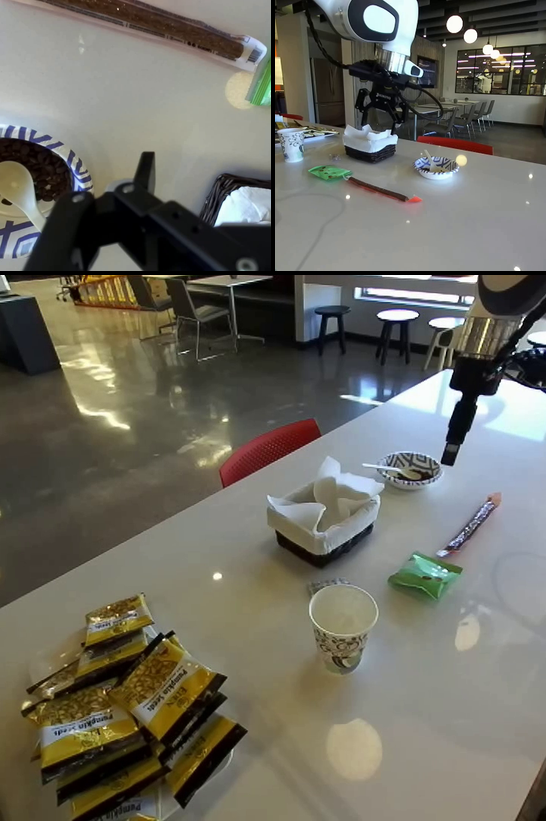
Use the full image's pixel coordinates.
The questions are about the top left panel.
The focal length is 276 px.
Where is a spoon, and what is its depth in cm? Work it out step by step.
Pixel: (14, 184)
Opposite edges: (12, 203), (33, 181)
Apparent span = sqrt((33 - 12)^2 + (203 - 181)^2) = 30 px
Real span: about 3.3 cm
Distance = focal length * real span / apparent span = 276 * 3.3 / 30 = 30.4 cm
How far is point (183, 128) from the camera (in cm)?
31.8
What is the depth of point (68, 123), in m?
0.285
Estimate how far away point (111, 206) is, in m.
0.112
